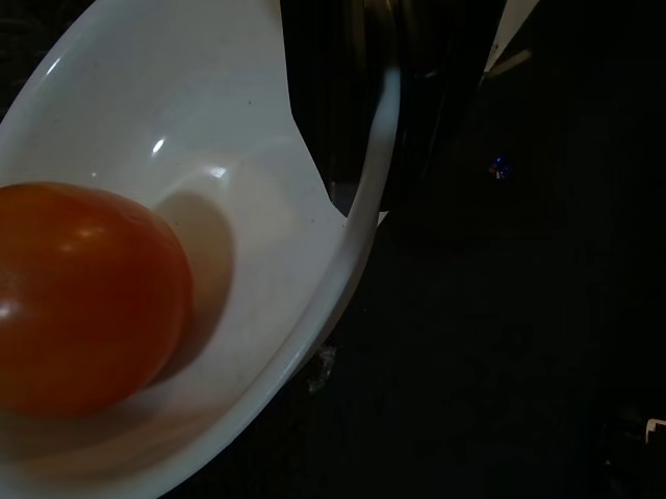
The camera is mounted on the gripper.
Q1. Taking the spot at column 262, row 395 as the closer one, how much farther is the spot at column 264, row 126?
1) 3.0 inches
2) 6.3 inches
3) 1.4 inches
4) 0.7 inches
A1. 1) 3.0 inches

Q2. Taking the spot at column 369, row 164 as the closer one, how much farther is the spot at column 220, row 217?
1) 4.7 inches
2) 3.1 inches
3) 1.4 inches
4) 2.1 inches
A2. 2) 3.1 inches

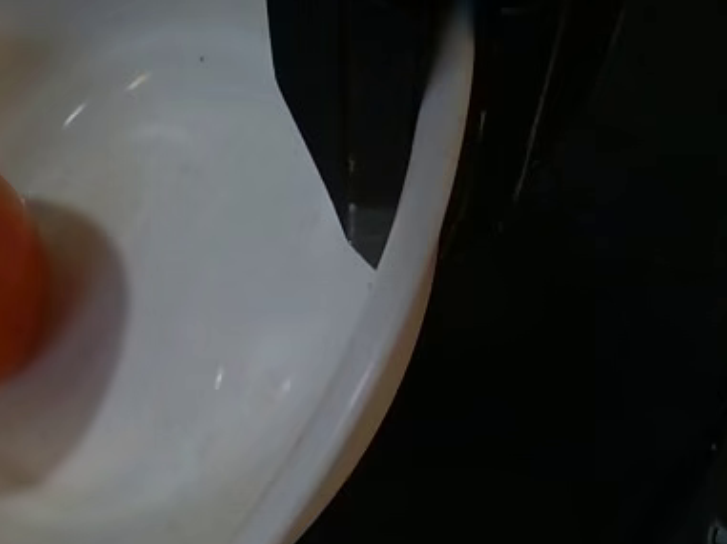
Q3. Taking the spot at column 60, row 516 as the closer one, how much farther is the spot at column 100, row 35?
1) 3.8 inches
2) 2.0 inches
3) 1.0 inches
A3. 3) 1.0 inches

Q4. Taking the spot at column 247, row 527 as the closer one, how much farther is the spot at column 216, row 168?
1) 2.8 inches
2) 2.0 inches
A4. 1) 2.8 inches

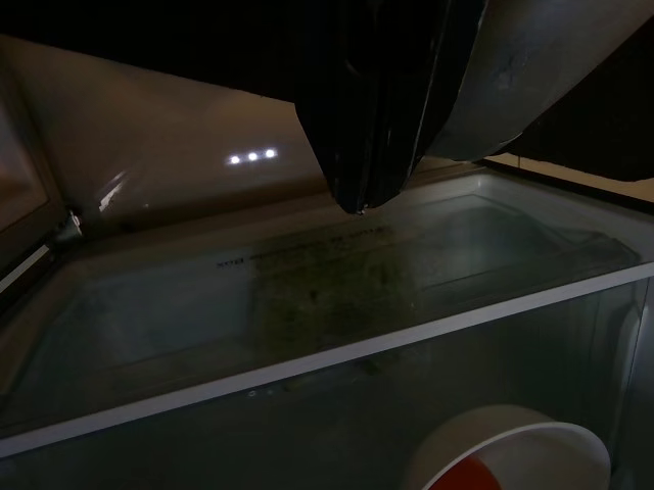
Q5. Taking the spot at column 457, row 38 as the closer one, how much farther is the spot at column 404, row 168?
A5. 0.9 inches

